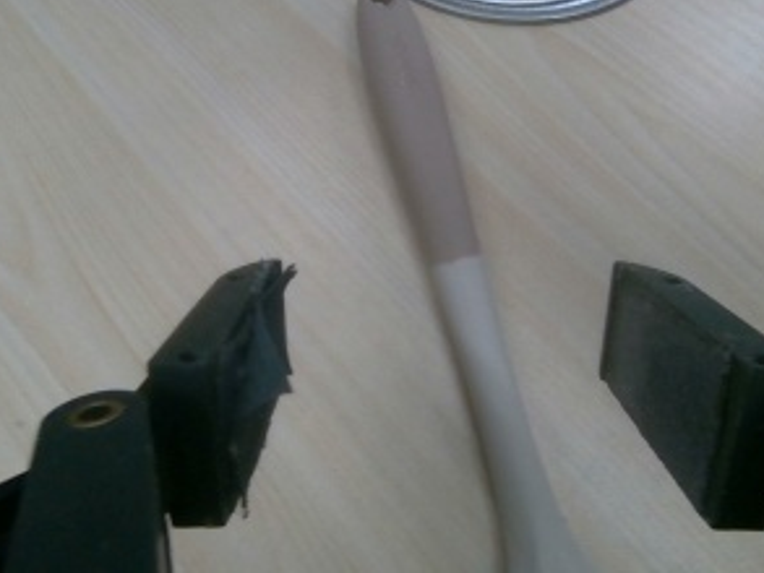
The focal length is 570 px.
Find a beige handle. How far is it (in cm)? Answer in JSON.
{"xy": [408, 97], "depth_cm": 20.2}
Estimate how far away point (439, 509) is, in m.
0.150
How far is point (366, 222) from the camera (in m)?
0.184
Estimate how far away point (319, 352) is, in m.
0.166
